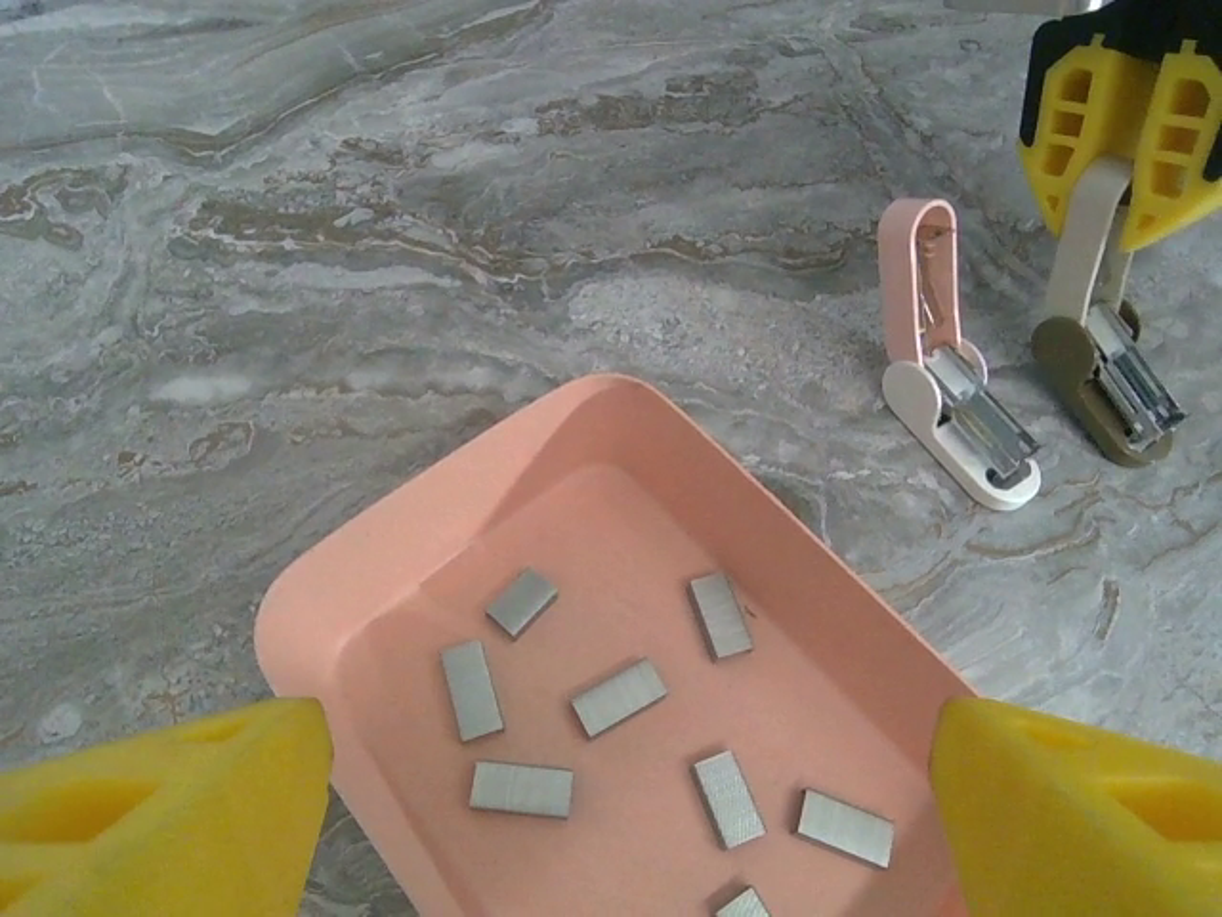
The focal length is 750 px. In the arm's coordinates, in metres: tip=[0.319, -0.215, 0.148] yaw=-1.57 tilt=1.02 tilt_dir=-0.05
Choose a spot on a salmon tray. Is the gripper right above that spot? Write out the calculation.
Salmon tray: at (382, 574)
Going straight down, the gripper lands at: (592, 846)
Offset right in the picture ≈ -0.063 m
Offset up in the picture ≈ 0.068 m
Picture right, in the arm's axes = (cos(yaw), sin(yaw)) = (cos(-1.57), sin(-1.57)) = (0.001, -1.000)
Picture up, in the arm's axes = (-sin(yaw), cos(yaw)) = (1.000, 0.001)
Move = offset right × picture right + offset up × picture up = -0.063 × (0.001, -1.000) + 0.068 × (1.000, 0.001) = (0.068, 0.063) m
New position = tip + move = (0.319, -0.215) + (0.068, 0.063) = (0.387, -0.152) m
Distance to move = √(0.068² + 0.063²) = 0.093 m
Lined up (within 0.02 m)? 0.093 ≥ 0.02, so no
